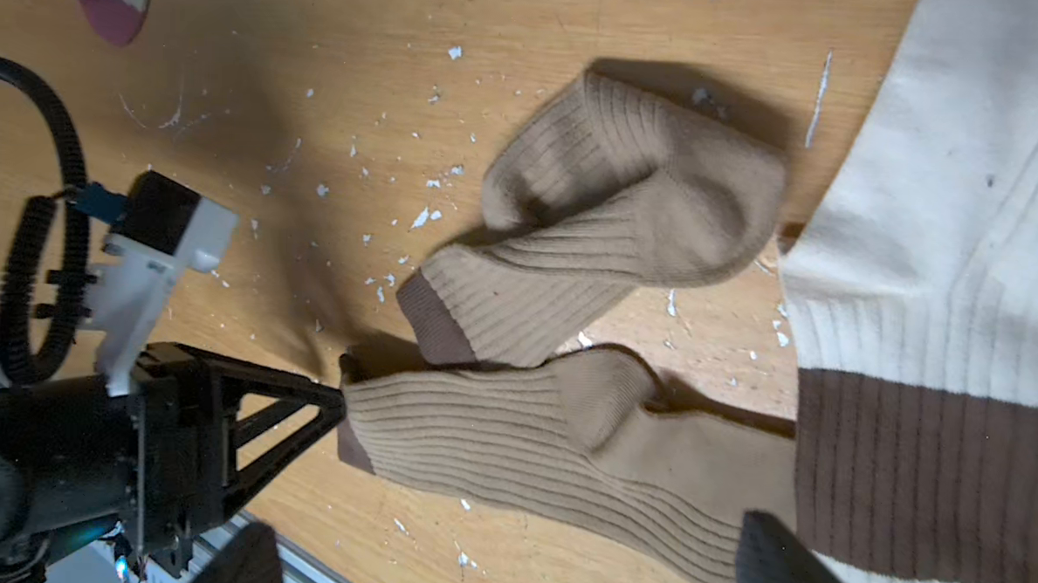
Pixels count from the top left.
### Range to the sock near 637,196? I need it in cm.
The depth is 23.1 centimetres.

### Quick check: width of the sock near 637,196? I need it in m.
My estimate is 0.084 metres.

